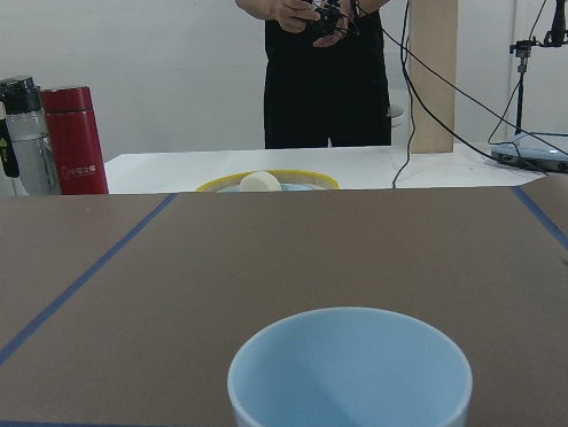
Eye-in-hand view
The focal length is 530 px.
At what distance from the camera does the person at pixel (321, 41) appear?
56.7in
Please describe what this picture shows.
The picture shows a light blue, round-rimmed container on a brown surface marked with blue lines, with bottles on the left and a person in black trousers standing behind a white table, holding a dark device.
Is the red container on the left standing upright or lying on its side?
The red container is standing upright.
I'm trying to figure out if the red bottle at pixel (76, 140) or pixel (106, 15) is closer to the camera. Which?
The red bottle at pixel (76, 140)
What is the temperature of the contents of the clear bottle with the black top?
The photo cannot show that.
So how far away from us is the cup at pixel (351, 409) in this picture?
8.2in
